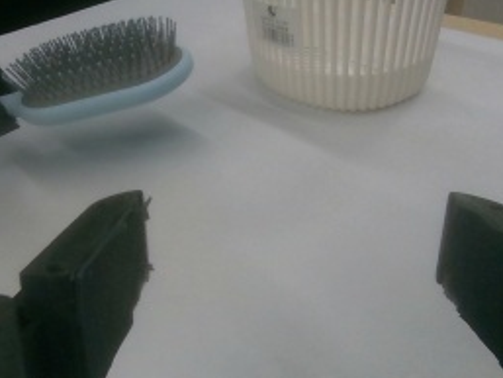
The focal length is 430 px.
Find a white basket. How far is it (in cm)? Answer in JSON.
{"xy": [345, 8], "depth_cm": 26.4}
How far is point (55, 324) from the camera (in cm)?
6.6
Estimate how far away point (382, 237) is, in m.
0.22
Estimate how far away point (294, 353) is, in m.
0.17
